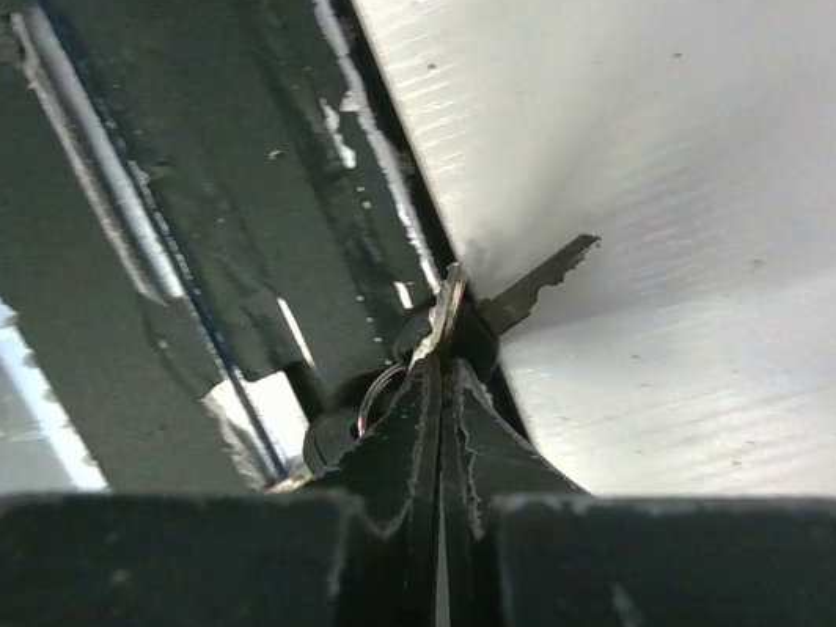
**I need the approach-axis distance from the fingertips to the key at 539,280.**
0.6 inches

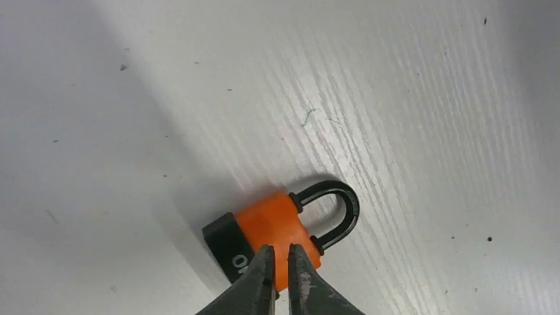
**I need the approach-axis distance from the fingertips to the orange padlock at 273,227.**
0.7 inches

